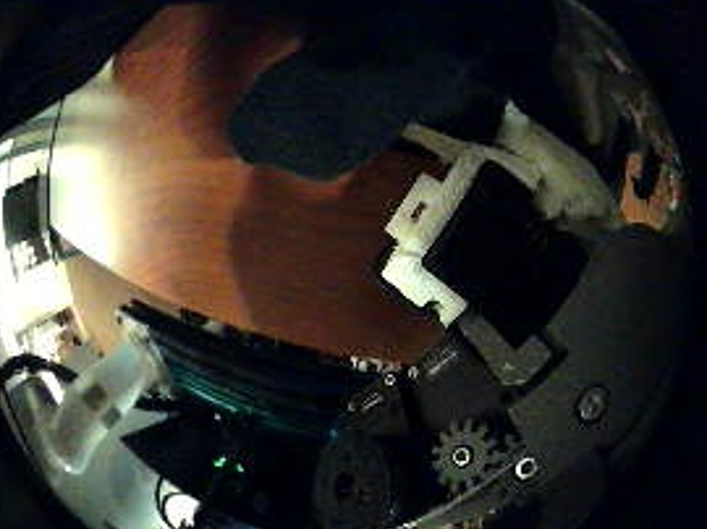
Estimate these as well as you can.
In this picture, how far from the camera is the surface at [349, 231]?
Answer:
Roughly 3.4 inches.
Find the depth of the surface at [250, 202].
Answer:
Roughly 3.3 inches.
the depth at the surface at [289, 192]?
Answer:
Roughly 3.2 inches.
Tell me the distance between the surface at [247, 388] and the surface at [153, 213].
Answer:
Roughly 9.3 inches.
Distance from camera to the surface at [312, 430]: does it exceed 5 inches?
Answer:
Yes.
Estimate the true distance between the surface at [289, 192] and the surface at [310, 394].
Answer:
Roughly 8.8 inches.
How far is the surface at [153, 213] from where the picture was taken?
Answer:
Roughly 3.5 inches.
